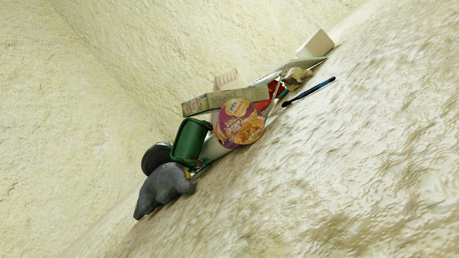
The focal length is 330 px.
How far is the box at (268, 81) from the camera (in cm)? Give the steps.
Edge pixels: (247, 86), (277, 77)
Physical size across the line of sight ≈ 10.3 cm
Apparent size = √((277 − 247)² + (86 − 77)²) = 31 px
Distance = focal length × physical size / apparent size = 330 × 10.3 / 31 = 109.6 cm
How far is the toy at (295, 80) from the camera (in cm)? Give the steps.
Edge pixels: (288, 90), (311, 70)
Physical size across the line of sight ≈ 9.5 cm
Apparent size = √((311 − 288)² + (90 − 70)²) = 30 px
Distance = focal length × physical size / apparent size = 330 × 9.5 / 30 = 104.5 cm
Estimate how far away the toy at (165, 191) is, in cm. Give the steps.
Edge pixels: (133, 215), (195, 185)
Physical size across the line of sight ≈ 18.7 cm
Apparent size = √((195 − 133)² + (215 − 185)²) = 69 px
Distance = focal length × physical size / apparent size = 330 × 18.7 / 69 = 89.4 cm
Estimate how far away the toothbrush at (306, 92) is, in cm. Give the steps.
Edge pixels: (281, 106), (335, 77)
Physical size across the line of sight ≈ 14.5 cm
Apparent size = √((335 − 281)² + (106 − 77)²) = 61 px
Distance = focal length × physical size / apparent size = 330 × 14.5 / 61 = 78.4 cm
